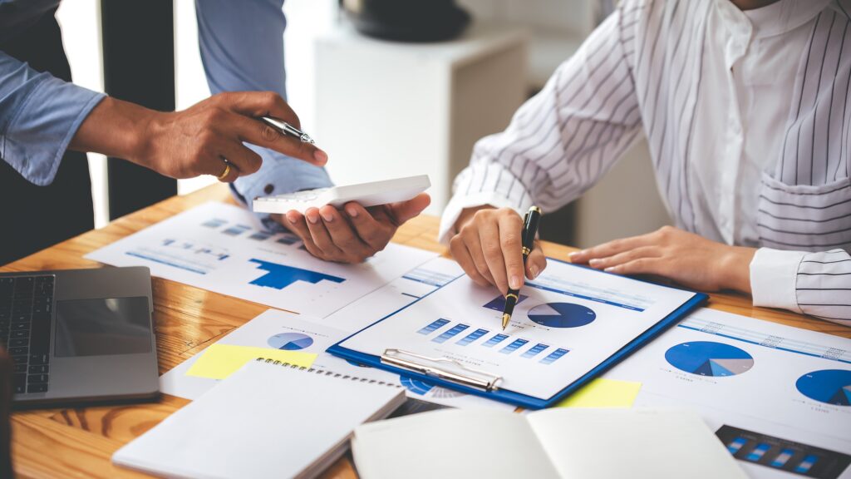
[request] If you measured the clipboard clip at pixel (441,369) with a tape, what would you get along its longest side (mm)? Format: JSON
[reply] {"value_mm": 102}
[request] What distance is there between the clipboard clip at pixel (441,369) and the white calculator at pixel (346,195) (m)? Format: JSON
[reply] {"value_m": 0.239}
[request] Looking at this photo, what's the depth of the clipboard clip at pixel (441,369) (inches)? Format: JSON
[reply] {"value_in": 41.6}
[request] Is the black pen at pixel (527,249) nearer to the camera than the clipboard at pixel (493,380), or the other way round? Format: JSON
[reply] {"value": "clipboard"}
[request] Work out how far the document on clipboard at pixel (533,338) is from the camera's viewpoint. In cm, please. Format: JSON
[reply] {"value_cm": 112.6}
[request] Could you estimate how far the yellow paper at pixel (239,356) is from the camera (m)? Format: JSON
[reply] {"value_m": 1.095}
